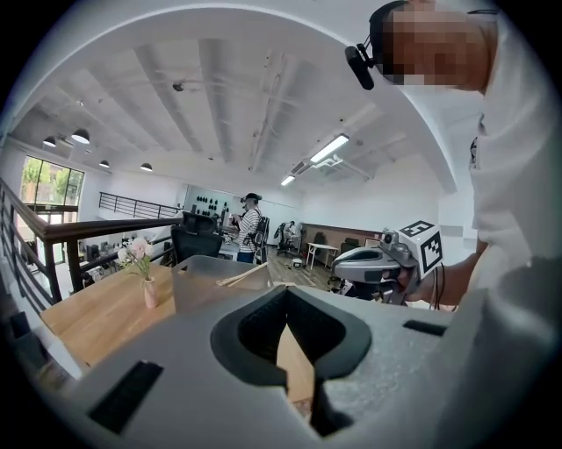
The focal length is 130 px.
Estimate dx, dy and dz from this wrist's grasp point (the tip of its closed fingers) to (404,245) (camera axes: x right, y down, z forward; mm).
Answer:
(204, -13, 69)

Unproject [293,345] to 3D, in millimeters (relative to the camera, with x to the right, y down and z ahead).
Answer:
(49, 495, 421)

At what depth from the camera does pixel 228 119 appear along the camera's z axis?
284.7cm

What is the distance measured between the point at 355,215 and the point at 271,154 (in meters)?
3.28

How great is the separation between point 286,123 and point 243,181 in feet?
11.06

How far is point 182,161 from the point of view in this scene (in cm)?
471.4

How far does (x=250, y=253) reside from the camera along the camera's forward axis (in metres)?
1.80

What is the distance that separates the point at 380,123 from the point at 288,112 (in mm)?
1789

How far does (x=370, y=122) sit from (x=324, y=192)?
10.534 ft

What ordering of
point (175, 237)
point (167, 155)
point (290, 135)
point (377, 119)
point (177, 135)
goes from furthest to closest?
point (167, 155) > point (177, 135) > point (290, 135) > point (377, 119) > point (175, 237)

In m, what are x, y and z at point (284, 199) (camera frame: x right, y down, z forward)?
(0.144, -1.022, 5.725)

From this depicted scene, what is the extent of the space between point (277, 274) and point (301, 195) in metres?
3.81

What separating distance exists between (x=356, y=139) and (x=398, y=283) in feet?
8.80

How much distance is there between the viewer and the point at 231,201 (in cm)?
556.0

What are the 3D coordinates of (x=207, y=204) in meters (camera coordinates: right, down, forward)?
(-3.274, -0.801, 5.401)

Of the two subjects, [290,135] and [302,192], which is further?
[302,192]

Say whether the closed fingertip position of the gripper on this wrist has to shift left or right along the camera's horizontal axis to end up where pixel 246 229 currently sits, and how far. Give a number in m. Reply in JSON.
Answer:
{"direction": "left", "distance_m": 0.487}

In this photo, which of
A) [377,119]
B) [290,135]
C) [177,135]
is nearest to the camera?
[377,119]

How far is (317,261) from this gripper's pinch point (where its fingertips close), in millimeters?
4872

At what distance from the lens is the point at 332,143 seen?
7.058 feet

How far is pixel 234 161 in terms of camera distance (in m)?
5.33

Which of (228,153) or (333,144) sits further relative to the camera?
(228,153)

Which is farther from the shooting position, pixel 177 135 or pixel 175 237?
pixel 177 135

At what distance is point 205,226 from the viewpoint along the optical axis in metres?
1.09

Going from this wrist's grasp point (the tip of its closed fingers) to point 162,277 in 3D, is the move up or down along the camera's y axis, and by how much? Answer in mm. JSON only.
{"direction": "down", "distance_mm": 280}

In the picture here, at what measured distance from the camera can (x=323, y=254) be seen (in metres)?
4.41

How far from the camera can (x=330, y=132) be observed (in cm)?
249.3
